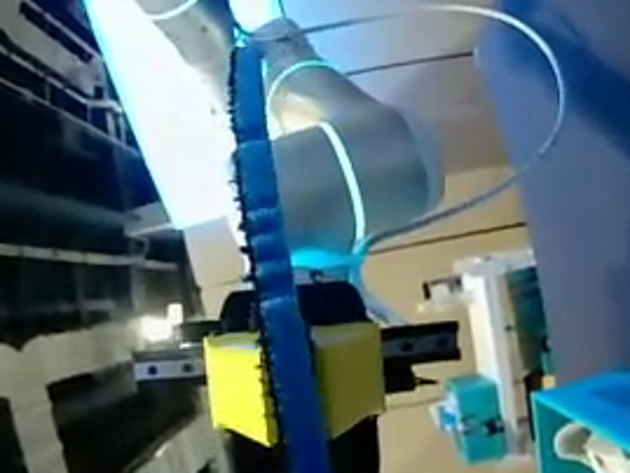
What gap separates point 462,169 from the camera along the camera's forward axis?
214.3 centimetres

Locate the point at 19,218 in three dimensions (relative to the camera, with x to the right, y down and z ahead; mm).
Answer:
(-2893, -248, 4262)

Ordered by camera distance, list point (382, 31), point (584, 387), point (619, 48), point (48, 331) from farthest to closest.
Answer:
point (48, 331)
point (382, 31)
point (584, 387)
point (619, 48)

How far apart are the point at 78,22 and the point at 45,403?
459.7cm

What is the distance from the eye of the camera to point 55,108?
4.980 meters

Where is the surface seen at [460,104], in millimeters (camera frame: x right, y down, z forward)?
(642, -605, 2107)

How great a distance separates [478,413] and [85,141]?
5.343 metres

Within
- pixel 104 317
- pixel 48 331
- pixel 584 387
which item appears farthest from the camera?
pixel 104 317

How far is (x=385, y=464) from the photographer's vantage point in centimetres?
229.9

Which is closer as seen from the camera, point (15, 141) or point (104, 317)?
point (15, 141)

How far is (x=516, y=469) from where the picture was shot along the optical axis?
2.206 m

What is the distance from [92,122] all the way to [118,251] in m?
1.641

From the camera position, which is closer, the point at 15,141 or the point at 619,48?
the point at 619,48

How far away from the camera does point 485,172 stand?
2135 millimetres

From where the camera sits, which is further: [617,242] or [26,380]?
[26,380]

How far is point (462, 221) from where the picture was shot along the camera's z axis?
216.0cm

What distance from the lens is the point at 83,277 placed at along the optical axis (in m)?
4.975

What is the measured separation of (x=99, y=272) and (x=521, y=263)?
4789 millimetres

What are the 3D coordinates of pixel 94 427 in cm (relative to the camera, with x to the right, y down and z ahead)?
(-231.0, 191.9, 450.5)

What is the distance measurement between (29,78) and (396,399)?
16.124 ft

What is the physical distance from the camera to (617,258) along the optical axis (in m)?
0.553

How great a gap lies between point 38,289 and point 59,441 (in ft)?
4.903

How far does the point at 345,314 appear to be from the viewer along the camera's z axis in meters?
0.205
